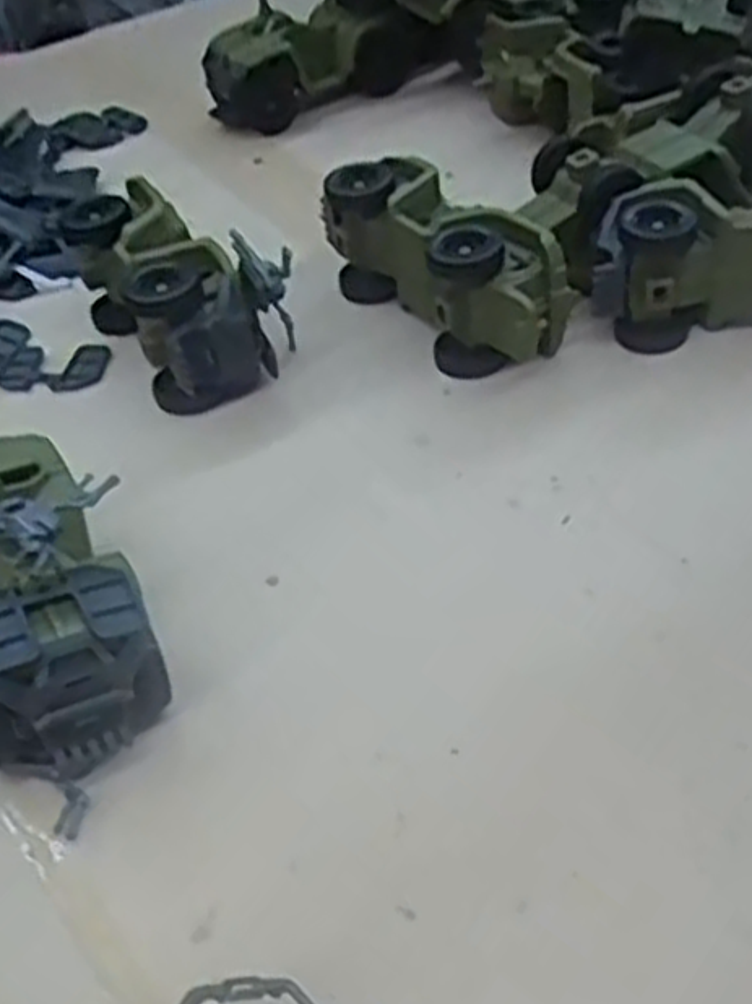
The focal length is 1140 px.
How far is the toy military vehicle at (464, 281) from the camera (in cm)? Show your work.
Endpoints: (321, 196), (564, 334)
Actual size ≈ 17.4 cm
Size in the image = sqrt((564 - 321)^2 + (334 - 196)^2) = 279 px
Distance = focal length * actual size / size in the image = 1140 * 17.4 / 279 = 71.1 cm
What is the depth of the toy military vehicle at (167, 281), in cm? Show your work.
Endpoints: (164, 197), (164, 412)
Actual size ≈ 13.5 cm
Size in the image = 412 - 197 = 215 px
Distance = focal length * actual size / size in the image = 1140 * 13.5 / 215 = 71.6 cm
